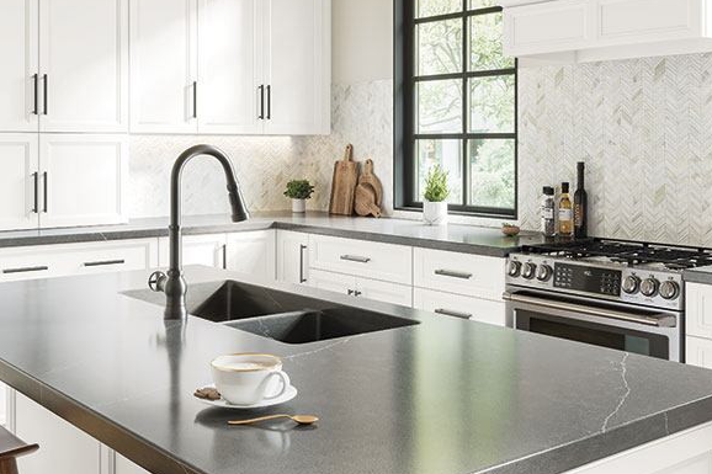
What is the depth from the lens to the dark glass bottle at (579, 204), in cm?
402.7
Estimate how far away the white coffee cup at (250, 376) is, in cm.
144.4
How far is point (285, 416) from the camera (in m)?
1.40
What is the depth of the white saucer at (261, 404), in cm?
145.5
